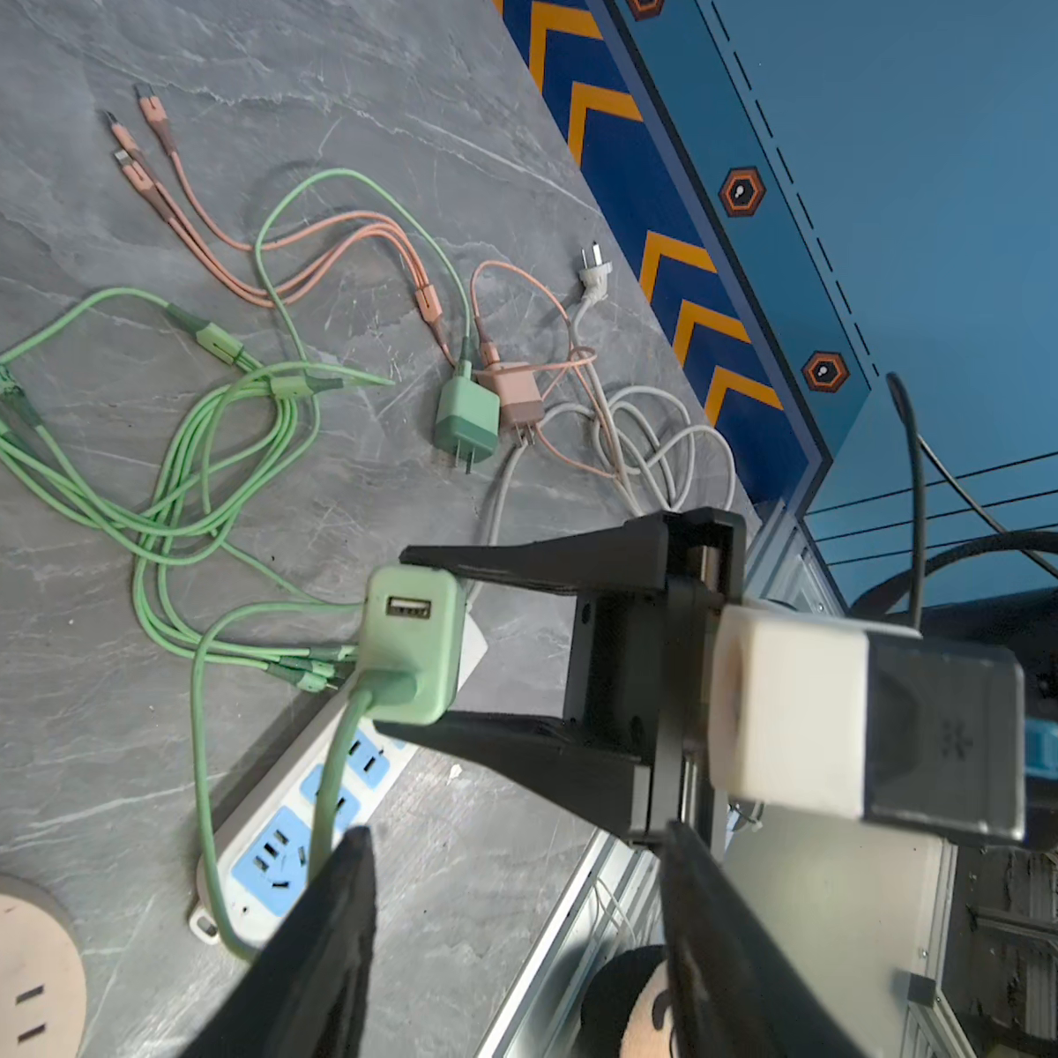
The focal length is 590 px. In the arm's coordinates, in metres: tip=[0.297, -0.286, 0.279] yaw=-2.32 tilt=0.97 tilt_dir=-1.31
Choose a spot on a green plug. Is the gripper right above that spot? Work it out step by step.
Green plug: at (468, 409)
Where the gripper would land: (181, 767)
Gap right in the picture ~ 0.142 m
Gap up in the picture ~ 0.216 m
Picture right, in the arm's axes = (cos(yaw), sin(yaw)) = (cos(-2.32), sin(-2.32)) = (-0.681, -0.732)
Picture up, in the arm's axes = (-sin(yaw), cos(yaw)) = (0.732, -0.681)
Move = gap right * picture right + gap up * picture up = 0.142 * (-0.681, -0.732) + 0.216 * (0.732, -0.681) = (0.061, -0.251) m
Goal = tip + move = (0.297, -0.286) + (0.061, -0.251) = (0.358, -0.537) m
Length of the move = sqrt(0.061**2 + (-0.251)**2) = 0.258 m
Lined up (within 0.02 m)? 0.258 >= 0.02, so no
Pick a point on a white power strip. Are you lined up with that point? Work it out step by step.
White power strip: at (263, 835)
Where the gripper would land: (181, 767)
Gap right in the picture ~ 0.035 m
Gap up in the picture ~ -0.029 m
Picture right, in the arm's axes = (cos(yaw), sin(yaw)) = (cos(-2.32), sin(-2.32)) = (-0.681, -0.732)
Picture up, in the arm's axes = (-sin(yaw), cos(yaw)) = (0.732, -0.681)
Move = gap right * picture right + gap up * picture up = 0.035 * (-0.681, -0.732) + (-0.029) * (0.732, -0.681) = (-0.045, -0.006) m
Goal = tip + move = (0.297, -0.286) + (-0.045, -0.006) = (0.252, -0.292) m
Length of the move = sqrt((-0.045)**2 + (-0.006)**2) = 0.045 m
Lined up (within 0.02 m)? 0.045 >= 0.02, so no
